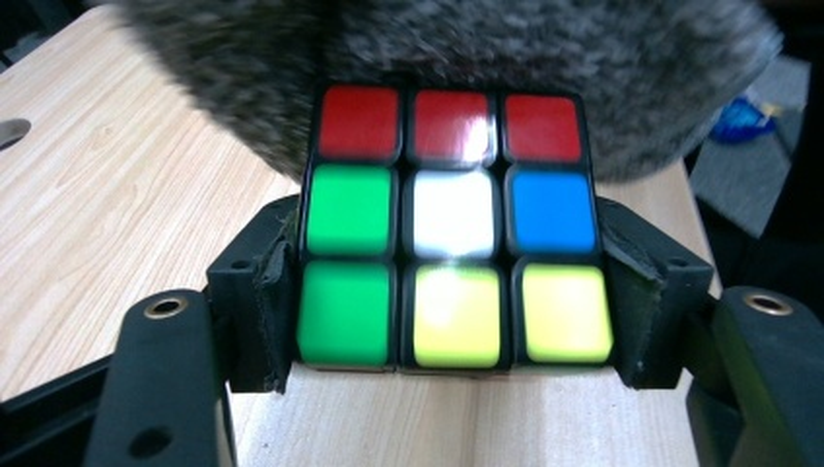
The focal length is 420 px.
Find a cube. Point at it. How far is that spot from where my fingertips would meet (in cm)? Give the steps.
Where the fingertips would meet: at (449, 241), depth ≈ 11.2 cm
Cube: at (451, 228), depth ≈ 8.0 cm
Forward = object depth − fingertip depth = 8.0 − 11.2 = -3.2 cm
Right of the fingertips ≈ -0.2 cm
Down from the fingertips ≈ -0.3 cm
Total distance = √(forward² + right² + down²) = √((-3.2)² + (-0.2)² + (-0.3)²) = 3.2 cm
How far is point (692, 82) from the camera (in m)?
0.089
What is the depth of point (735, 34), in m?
0.080
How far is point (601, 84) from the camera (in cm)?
10.1
